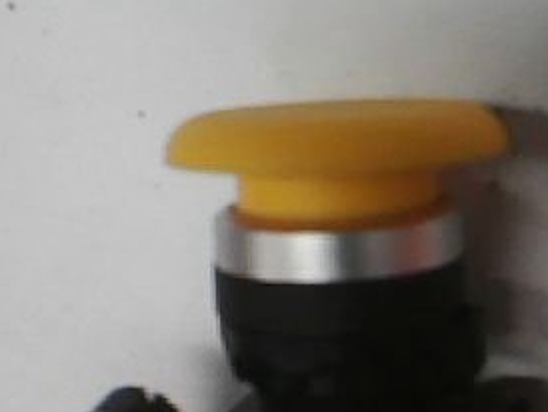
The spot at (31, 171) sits 14.7 centimeters from the camera.
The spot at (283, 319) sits 10.6 centimeters from the camera.
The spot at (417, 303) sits 10.5 centimeters from the camera.
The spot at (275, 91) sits 13.5 centimeters from the camera.
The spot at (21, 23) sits 14.5 centimeters from the camera.
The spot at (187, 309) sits 14.2 centimeters from the camera.
